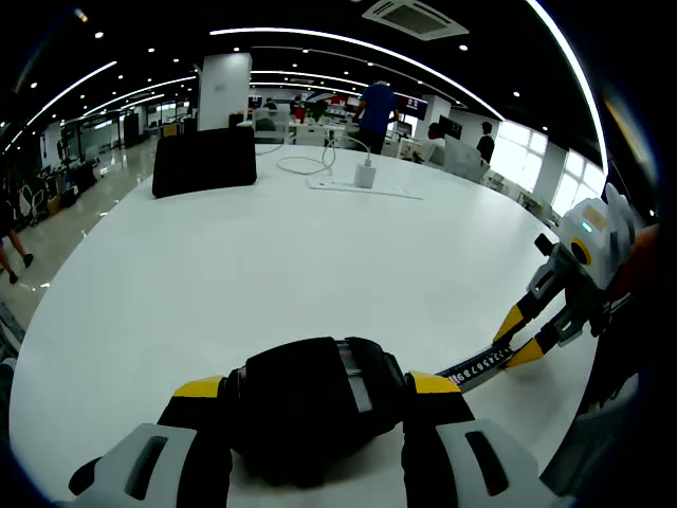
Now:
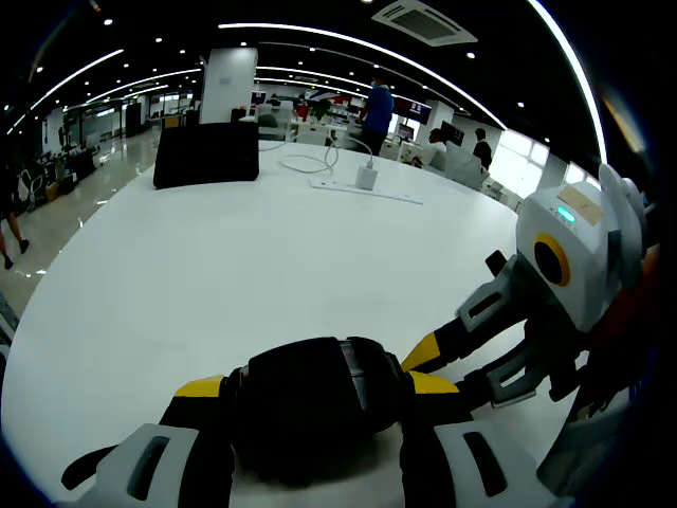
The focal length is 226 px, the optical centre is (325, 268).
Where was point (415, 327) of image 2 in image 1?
[419, 323]
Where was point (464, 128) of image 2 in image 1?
[462, 121]
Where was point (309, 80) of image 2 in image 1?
[304, 82]
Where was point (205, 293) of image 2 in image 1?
[206, 298]
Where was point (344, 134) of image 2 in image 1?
[342, 134]
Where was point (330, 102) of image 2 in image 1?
[327, 102]
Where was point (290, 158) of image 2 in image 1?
[288, 160]
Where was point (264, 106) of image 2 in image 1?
[262, 110]
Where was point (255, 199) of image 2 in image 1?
[254, 203]
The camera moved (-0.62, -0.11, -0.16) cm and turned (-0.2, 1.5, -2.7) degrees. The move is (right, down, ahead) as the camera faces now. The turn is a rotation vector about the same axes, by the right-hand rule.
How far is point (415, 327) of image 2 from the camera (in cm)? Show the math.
Same point in image 1: (419, 323)
Lens distortion: too large to triangulate
Estimated depth: about 20.6 cm
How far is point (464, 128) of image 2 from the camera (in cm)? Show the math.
Same point in image 1: (462, 121)
Lens distortion: too large to triangulate
Estimated depth: about 485.7 cm
